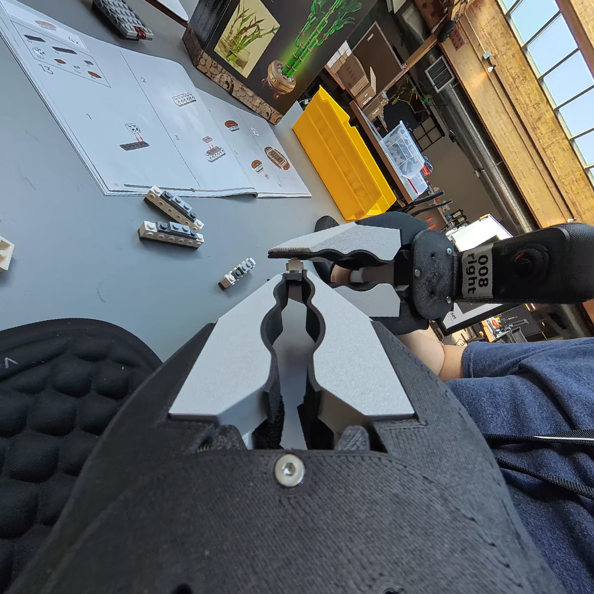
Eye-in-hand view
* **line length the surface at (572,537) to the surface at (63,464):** 11.2 inches
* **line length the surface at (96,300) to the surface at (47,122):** 5.5 inches
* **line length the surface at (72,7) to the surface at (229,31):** 7.5 inches
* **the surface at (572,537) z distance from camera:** 6.1 inches
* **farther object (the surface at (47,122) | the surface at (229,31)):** the surface at (229,31)
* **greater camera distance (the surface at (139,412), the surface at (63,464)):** the surface at (63,464)
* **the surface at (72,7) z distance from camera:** 9.5 inches
